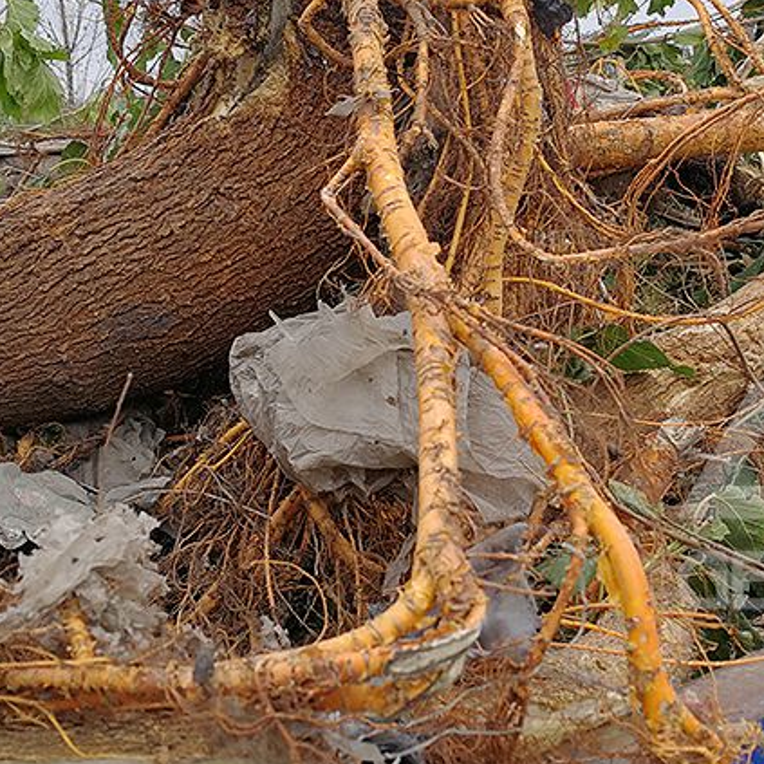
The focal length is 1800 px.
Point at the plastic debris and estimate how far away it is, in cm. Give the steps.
Position in the image: (371, 409)
Endpoints: (230, 354), (544, 481)
Apparent size = sqrt((544 - 230)**2 + (481 - 354)**2) = 339 px
Actual size ~ 29.9 cm
Distance = focal length * actual size / apparent size = 1800 * 29.9 / 339 = 158.8 cm
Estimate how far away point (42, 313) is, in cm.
192.2
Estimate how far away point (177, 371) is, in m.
1.947
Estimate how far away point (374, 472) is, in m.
1.601
